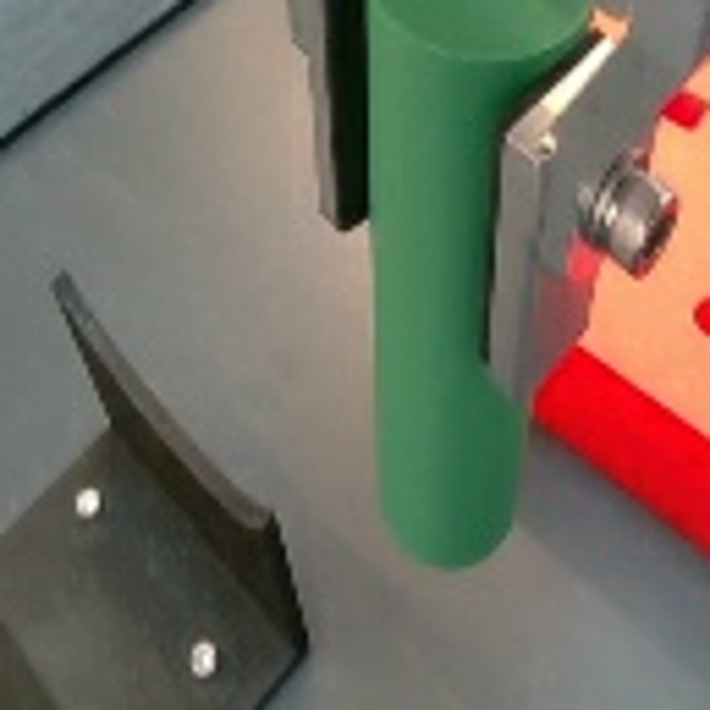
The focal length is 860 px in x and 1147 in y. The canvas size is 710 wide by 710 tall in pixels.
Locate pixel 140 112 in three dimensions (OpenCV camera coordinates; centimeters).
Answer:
(-11.6, -9.8, 48.3)

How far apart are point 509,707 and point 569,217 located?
0.724 feet

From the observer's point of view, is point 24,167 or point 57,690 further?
point 24,167

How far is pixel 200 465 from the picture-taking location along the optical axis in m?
0.296

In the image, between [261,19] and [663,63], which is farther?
[261,19]

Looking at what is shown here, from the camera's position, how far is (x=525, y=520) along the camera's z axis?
33.8cm

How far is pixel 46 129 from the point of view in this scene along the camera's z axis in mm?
484

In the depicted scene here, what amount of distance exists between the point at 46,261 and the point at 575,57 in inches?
14.39

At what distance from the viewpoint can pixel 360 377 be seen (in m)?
0.381

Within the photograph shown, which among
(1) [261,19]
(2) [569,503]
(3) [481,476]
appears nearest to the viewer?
(3) [481,476]

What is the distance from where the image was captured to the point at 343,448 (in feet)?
1.194

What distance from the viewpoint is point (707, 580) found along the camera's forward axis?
0.317 meters

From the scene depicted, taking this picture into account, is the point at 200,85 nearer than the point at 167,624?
No

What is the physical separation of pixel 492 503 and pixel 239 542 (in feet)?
0.447

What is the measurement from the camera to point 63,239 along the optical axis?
1.450ft

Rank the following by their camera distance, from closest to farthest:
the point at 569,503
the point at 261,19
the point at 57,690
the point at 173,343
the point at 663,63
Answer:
the point at 663,63 → the point at 57,690 → the point at 569,503 → the point at 173,343 → the point at 261,19

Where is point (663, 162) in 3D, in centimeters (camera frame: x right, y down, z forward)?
(12.9, -6.0, 35.4)

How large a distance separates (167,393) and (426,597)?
0.139 metres

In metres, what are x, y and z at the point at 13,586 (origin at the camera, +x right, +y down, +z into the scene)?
(-0.134, 0.069, 0.341)

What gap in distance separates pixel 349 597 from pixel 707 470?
138mm

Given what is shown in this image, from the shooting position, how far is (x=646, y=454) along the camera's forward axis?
1.040 feet

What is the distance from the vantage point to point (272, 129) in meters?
0.466

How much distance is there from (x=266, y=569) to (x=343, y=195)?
0.153 meters
